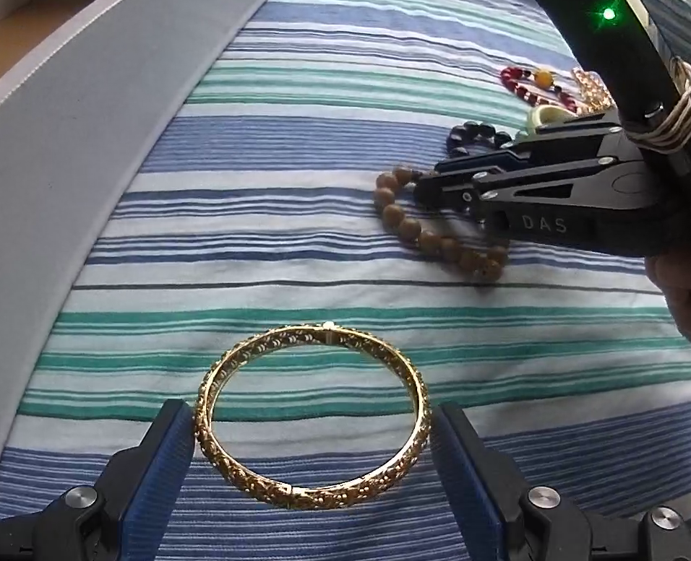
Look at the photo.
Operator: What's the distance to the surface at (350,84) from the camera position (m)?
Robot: Around 0.304m
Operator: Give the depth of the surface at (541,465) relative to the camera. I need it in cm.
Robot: Around 17.3cm
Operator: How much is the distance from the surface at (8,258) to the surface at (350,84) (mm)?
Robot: Around 256mm
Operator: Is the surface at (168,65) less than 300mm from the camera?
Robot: Yes
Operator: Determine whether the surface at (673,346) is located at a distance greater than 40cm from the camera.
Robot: No
